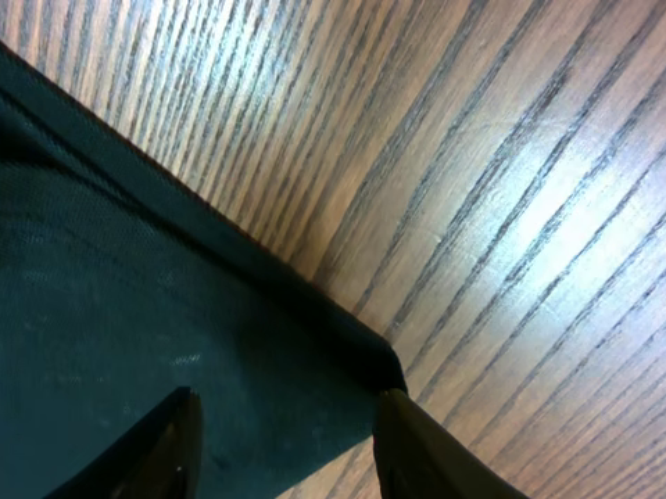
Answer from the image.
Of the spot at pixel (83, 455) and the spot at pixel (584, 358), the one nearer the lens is the spot at pixel (584, 358).
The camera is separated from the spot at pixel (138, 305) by 11.9 cm.
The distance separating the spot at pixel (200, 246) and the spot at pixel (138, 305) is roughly 2.6 cm.
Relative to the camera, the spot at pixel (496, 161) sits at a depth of 10.3 cm.
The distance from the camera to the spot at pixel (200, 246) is 11.2 cm.
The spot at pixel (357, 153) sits 10.2 cm from the camera.
